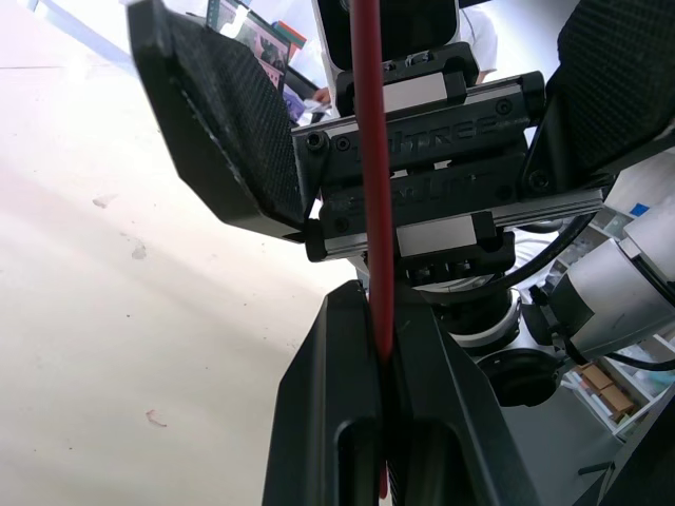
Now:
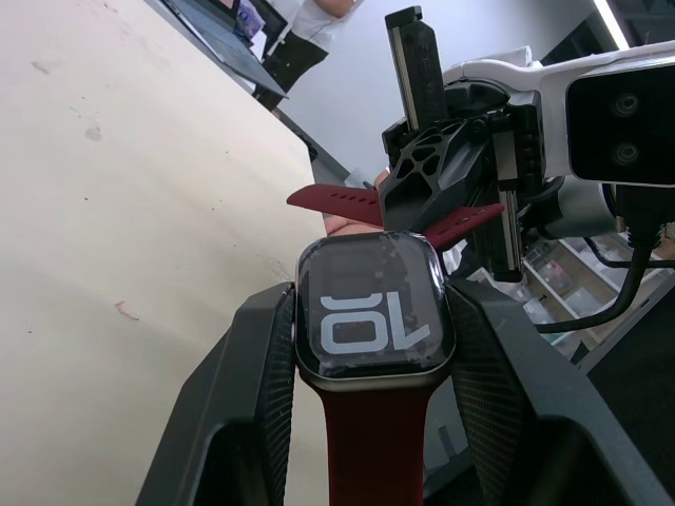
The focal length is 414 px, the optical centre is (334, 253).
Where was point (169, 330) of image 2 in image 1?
[194, 433]
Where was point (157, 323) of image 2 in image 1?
[183, 427]
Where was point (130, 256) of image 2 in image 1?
[163, 365]
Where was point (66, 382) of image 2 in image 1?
[96, 494]
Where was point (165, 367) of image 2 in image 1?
[187, 471]
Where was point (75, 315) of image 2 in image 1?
[109, 428]
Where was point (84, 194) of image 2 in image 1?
[127, 311]
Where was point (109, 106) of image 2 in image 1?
[154, 225]
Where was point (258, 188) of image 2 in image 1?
[293, 275]
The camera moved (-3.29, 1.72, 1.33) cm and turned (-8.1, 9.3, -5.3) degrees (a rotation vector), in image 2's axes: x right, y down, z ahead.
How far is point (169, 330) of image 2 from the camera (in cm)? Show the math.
Same point in image 1: (194, 433)
Lens distortion: small
With the camera's turn undone = (194, 433) rotated by (8.1, -9.3, 5.3) degrees = (109, 360)
Shift in x = 109 - 169 = -60 px
Pixels from centre = 109 - 334 = -225 px
Depth = (focal length · move right - pixels from centre · move ahead) / shift = (414 · (-3.29) - (-225) · 1.33) / (-60) = (-1362.06 - (-299.25)) / (-60) = -1062.81 / (-60) = 17.7 cm
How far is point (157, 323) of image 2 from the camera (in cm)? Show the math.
Same point in image 1: (183, 427)
Lens distortion: small
With the camera's turn undone = (183, 427) rotated by (8.1, -9.3, 5.3) degrees = (97, 354)
Shift in x = 97 - 157 = -60 px
Pixels from centre = 97 - 334 = -237 px
Depth = (focal length · move right - pixels from centre · move ahead) / shift = (414 · (-3.29) - (-237) · 1.33) / (-60) = (-1362.06 - (-315.21)) / (-60) = -1046.85 / (-60) = 17.4 cm
